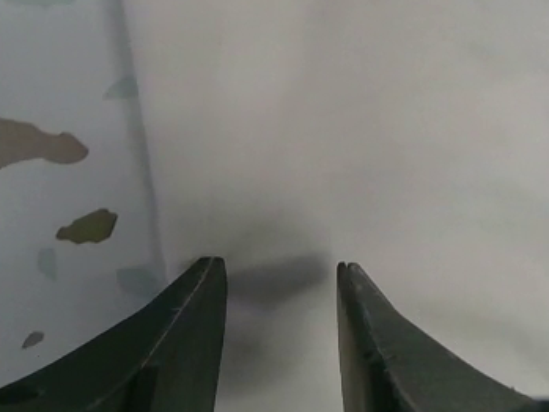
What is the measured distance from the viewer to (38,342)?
0.484 feet

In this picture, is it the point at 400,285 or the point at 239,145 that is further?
the point at 400,285

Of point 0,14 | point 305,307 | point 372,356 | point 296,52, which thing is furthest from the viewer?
point 305,307

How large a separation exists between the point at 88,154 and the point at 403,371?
8.7 cm

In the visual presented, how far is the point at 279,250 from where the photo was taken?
15.9cm

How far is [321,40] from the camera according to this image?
0.145 metres

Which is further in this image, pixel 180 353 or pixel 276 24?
pixel 276 24

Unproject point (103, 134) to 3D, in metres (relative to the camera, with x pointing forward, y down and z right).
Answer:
(0.137, -0.016, -0.038)

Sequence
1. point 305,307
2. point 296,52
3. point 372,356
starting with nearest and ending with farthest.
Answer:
1. point 372,356
2. point 296,52
3. point 305,307

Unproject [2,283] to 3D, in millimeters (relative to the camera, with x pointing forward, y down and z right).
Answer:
(141, 17, -60)

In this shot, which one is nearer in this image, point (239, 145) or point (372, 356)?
point (372, 356)

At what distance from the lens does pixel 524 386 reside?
203 millimetres

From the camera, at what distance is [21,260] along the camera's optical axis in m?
0.141

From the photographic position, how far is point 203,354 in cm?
11.9

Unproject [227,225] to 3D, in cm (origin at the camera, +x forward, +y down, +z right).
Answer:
(15.3, 0.5, -1.1)

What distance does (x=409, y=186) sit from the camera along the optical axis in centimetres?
16.4

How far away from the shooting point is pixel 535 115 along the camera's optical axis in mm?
168

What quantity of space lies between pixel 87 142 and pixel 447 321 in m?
0.115

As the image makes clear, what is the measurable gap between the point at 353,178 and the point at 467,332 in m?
0.067

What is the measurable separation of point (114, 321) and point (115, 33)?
0.068 meters

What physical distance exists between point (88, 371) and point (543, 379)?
6.78 inches

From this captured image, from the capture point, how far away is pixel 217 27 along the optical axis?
0.137 metres

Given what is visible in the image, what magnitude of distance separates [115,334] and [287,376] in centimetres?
8.3
